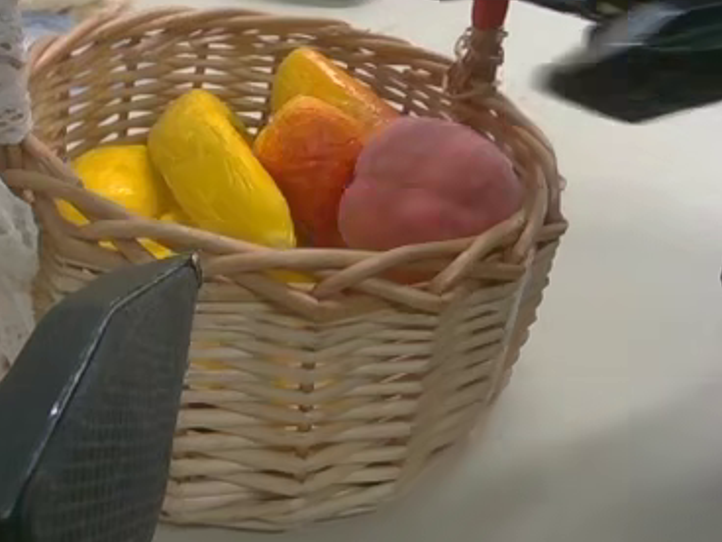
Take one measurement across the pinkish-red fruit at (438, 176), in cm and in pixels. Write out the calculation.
Real span: about 6.0 cm
Edge pixels: (344, 191), (513, 165)
Span in pixels = sqrt((513 - 344)^2 + (191 - 165)^2) = 171 px
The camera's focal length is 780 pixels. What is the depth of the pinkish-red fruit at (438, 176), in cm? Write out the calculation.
Distance = focal length * real span / span in pixels = 780 * 6.0 / 171 = 27.4 cm
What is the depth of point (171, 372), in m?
0.090
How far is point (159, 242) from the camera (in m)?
0.185
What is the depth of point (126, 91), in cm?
32.3
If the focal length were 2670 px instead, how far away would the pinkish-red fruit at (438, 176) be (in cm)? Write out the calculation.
Distance = focal length * real span / span in pixels = 2670 * 6.0 / 171 = 93.7 cm
